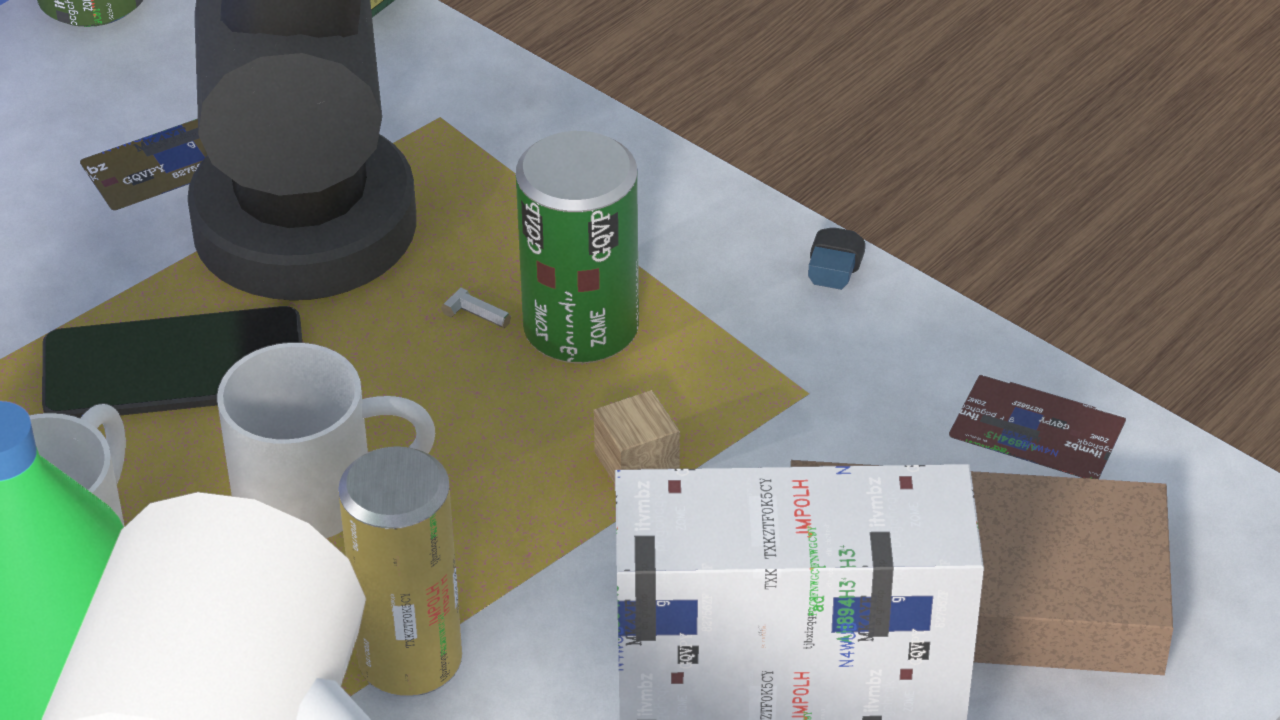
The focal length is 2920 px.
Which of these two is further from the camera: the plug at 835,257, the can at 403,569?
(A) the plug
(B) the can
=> (A) the plug
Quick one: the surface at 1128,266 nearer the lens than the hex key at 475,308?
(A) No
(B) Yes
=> (A) No
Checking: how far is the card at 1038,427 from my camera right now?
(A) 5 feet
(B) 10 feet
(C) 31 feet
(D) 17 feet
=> (A) 5 feet
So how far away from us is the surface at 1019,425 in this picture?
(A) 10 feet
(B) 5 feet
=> (B) 5 feet
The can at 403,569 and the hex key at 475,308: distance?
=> 1 foot
